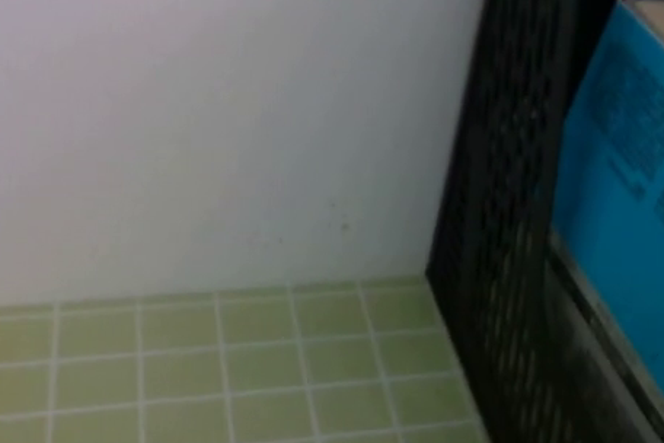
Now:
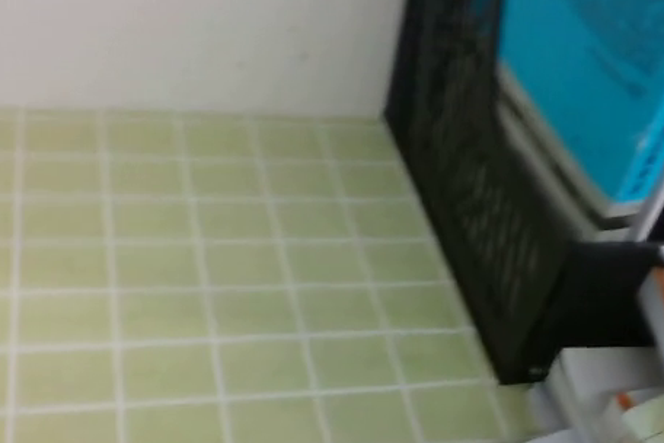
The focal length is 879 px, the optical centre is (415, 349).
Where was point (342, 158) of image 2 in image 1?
[383, 328]
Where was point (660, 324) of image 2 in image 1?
out of view
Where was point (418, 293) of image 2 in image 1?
out of view
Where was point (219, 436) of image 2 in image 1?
out of view
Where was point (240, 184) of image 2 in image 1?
[277, 372]
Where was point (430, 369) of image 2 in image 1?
out of view
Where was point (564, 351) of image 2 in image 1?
out of view
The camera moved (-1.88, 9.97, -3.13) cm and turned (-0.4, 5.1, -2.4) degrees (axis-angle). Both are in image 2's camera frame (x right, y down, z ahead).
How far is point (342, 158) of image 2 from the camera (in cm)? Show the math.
Same point in image 1: (383, 328)
Lens distortion: small
Without the rotation = (383, 328) rotated by (0.4, -5.1, 2.4) degrees = (305, 319)
Parallax in y = 319 − 158 = 161 px
Pixels from centre = 319 − 349 = -30 px
Depth = (focal length × move down − pixels from centre × move ahead) / parallax = (879 × 9.97 − (-30) × (-3.13)) / 161 = (8763.63 − 93.9) / 161 = 8669.73 / 161 = 53.8 cm
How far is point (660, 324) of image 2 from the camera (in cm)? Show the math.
Same point in image 1: out of view, so can't triangulate
Estimated depth ≈ 39.4 cm
